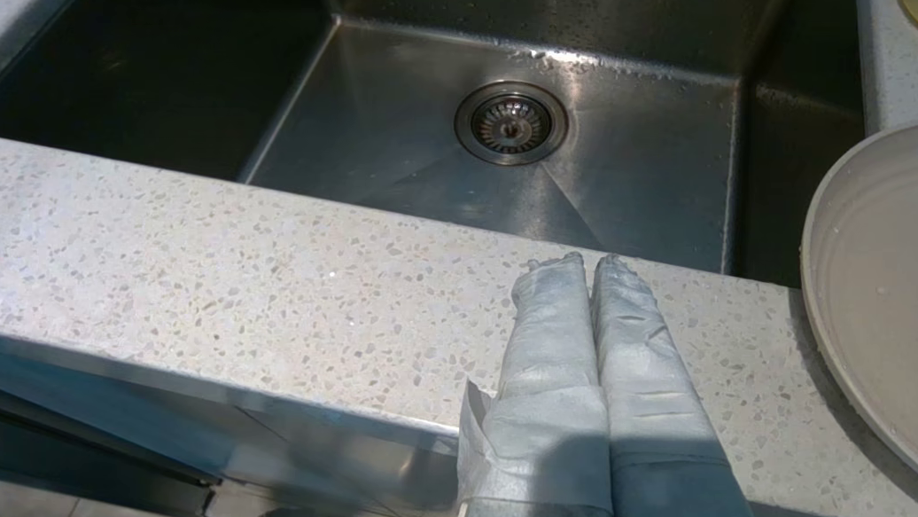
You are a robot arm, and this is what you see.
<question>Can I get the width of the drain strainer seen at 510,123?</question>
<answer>11.4cm.</answer>
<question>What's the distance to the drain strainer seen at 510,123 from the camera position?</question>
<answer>58.6cm.</answer>
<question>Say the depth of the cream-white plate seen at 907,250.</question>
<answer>26.2cm.</answer>
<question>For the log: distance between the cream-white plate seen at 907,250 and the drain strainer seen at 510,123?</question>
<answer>41.1cm.</answer>
